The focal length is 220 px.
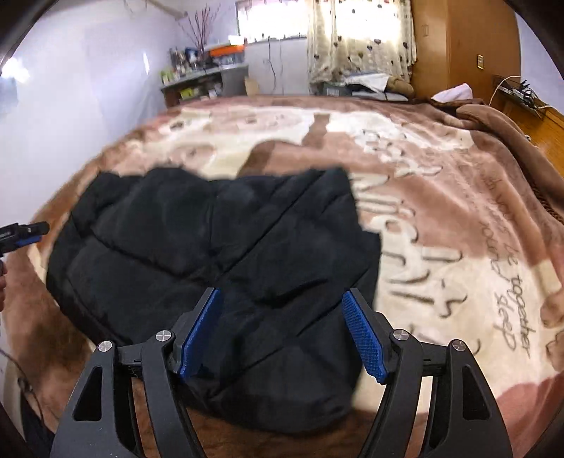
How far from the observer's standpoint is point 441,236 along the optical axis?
0.976 ft

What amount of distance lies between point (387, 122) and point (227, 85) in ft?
4.660

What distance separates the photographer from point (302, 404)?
0.449 ft

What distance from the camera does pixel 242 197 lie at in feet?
0.770

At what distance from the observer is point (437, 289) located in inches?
9.57

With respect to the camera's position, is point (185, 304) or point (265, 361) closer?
point (265, 361)

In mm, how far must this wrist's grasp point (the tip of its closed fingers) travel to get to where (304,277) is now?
61

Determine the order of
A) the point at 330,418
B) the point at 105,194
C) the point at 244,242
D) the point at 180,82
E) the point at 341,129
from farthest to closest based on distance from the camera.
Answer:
the point at 180,82 > the point at 341,129 > the point at 105,194 > the point at 244,242 > the point at 330,418

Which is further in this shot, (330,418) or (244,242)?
(244,242)

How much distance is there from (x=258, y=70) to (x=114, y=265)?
2135 millimetres

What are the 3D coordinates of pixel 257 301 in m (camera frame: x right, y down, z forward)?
(-0.021, 0.057, 0.187)

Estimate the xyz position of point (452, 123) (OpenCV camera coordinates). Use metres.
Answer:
(0.686, -0.457, 0.583)

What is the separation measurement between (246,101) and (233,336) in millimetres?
1184

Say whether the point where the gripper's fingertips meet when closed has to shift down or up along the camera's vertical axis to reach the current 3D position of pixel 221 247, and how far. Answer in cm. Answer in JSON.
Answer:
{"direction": "up", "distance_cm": 2.5}

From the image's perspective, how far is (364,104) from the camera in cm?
83.9

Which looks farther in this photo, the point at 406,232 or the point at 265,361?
the point at 406,232

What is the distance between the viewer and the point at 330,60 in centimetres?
130.2

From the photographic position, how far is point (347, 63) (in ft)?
4.394

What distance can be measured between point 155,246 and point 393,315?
287 millimetres

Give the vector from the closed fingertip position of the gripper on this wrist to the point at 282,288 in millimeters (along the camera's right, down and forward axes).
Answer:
(-1, 9, 59)

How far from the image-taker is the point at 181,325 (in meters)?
0.081

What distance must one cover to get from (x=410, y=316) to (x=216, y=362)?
22.7cm

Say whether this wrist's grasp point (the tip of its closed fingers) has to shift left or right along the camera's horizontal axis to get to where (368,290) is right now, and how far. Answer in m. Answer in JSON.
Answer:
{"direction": "right", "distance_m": 0.074}

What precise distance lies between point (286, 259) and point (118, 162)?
0.813 meters

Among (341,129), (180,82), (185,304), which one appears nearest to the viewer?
(185,304)

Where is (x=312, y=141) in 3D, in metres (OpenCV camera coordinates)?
(0.084, -0.265, 0.566)

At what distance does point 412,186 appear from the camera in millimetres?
385
